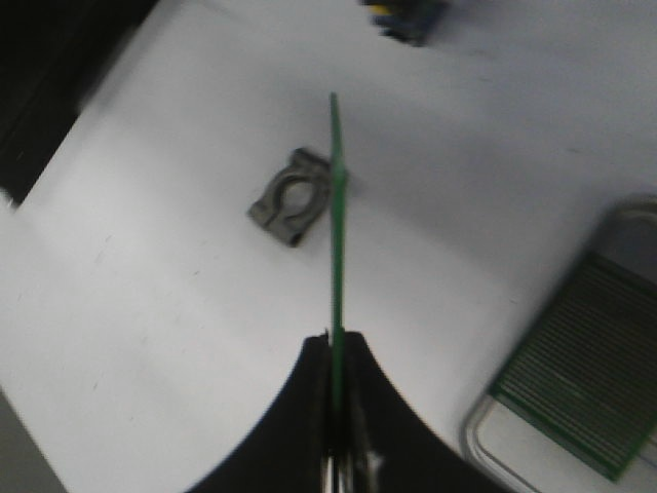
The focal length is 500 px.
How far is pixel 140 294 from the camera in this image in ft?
1.142

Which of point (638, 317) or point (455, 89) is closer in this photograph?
point (638, 317)

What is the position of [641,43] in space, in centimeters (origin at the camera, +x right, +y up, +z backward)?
(15.4, 9.3, -24.8)

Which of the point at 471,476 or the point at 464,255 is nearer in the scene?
the point at 471,476

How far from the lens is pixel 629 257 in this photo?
0.224 metres

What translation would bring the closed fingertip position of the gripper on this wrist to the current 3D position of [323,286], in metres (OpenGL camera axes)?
(-0.004, 0.003, -0.173)

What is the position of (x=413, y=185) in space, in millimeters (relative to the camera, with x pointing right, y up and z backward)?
(49, 27, -281)

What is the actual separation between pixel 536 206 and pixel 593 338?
6.6cm

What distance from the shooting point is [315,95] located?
0.327 metres

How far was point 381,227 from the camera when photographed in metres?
0.283

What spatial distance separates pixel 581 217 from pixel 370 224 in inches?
4.17

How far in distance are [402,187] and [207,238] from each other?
0.135 metres

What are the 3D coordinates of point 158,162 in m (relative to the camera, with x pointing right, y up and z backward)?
(-0.123, 0.053, -0.374)

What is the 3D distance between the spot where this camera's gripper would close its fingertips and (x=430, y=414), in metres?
0.149

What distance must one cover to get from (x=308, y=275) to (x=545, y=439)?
14.4 cm

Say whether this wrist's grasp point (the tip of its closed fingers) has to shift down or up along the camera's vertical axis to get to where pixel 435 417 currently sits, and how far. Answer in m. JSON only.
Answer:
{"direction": "down", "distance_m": 0.056}

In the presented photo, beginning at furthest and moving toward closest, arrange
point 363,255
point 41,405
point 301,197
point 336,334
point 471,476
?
point 41,405 > point 301,197 > point 363,255 > point 336,334 > point 471,476

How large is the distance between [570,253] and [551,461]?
0.302ft

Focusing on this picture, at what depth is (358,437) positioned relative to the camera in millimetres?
75

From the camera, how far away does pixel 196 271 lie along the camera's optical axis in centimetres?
33.2

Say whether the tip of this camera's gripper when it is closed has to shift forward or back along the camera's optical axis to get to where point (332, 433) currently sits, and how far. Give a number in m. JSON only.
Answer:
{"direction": "back", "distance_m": 0.021}

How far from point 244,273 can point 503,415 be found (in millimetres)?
166

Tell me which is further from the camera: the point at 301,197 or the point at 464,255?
the point at 301,197

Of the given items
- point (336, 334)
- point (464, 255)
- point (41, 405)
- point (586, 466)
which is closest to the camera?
point (336, 334)

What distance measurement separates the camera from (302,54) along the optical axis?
34.1cm

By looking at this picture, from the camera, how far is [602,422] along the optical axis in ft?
0.698

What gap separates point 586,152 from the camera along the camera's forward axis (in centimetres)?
24.6
